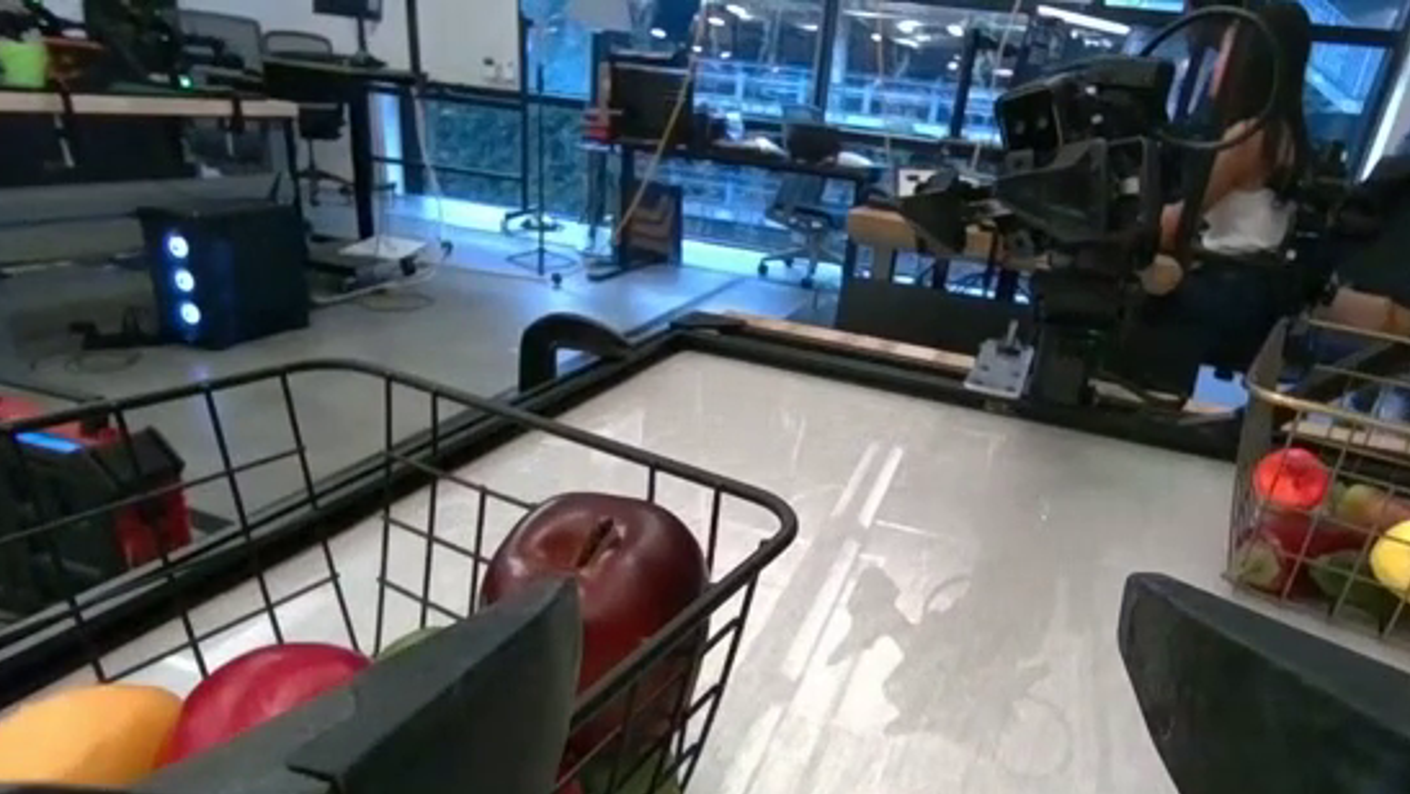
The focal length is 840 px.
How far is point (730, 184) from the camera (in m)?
4.371
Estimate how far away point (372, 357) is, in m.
3.099
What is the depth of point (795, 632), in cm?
41.4
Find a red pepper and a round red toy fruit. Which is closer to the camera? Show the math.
Red pepper: at (1290, 475), depth ≈ 51.5 cm
Round red toy fruit: at (282, 674), depth ≈ 23.8 cm
Depths: 23.8 < 51.5
Closer: round red toy fruit
